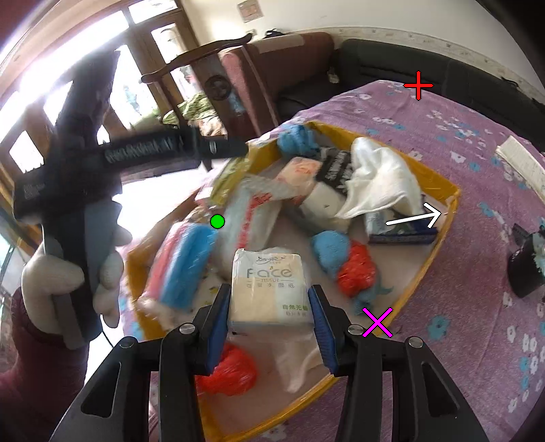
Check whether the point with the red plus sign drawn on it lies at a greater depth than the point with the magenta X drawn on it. yep
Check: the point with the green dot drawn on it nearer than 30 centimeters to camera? yep
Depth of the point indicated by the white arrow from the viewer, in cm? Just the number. 16.5
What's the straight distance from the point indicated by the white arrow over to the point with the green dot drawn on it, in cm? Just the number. 23.0
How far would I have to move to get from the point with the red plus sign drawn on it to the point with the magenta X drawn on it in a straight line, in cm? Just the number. 148.8
